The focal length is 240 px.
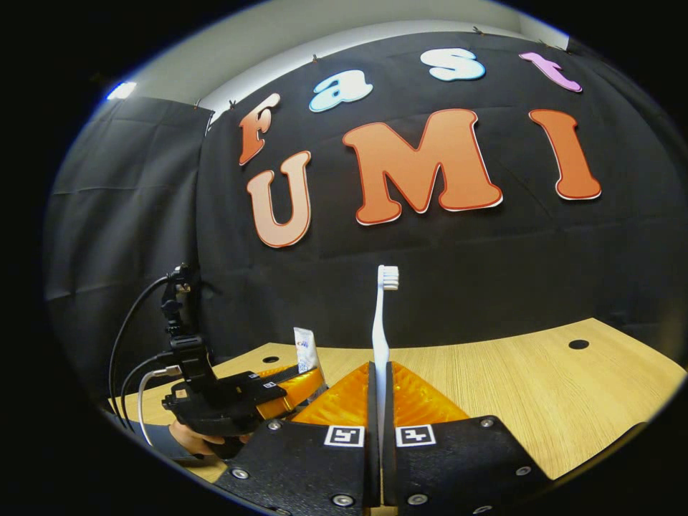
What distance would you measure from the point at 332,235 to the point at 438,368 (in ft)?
1.444

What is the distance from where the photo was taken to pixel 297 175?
615 millimetres

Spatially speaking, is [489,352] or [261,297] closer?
[489,352]

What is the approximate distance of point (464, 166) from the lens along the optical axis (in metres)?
0.402

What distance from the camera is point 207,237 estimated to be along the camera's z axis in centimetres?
76.4

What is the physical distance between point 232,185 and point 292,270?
42.9 centimetres

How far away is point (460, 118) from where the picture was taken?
383 mm

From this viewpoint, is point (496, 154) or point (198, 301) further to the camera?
point (198, 301)

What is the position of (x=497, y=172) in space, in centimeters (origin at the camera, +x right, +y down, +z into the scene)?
(31.4, -21.2, 37.4)

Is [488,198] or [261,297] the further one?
[261,297]

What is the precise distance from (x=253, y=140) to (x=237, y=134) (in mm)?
123

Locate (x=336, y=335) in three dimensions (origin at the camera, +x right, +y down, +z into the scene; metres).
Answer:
(-0.027, 0.259, 0.642)

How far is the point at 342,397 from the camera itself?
3.89 inches

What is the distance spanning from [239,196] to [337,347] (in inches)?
26.02

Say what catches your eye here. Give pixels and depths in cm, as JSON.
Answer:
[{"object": "wooden desktop", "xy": [540, 387], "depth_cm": 20.5}, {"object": "toothbrush", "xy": [380, 338], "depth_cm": 14.6}]

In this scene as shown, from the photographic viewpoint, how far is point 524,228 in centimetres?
37.0

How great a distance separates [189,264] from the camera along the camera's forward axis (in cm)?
71.1

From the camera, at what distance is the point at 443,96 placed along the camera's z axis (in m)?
0.392
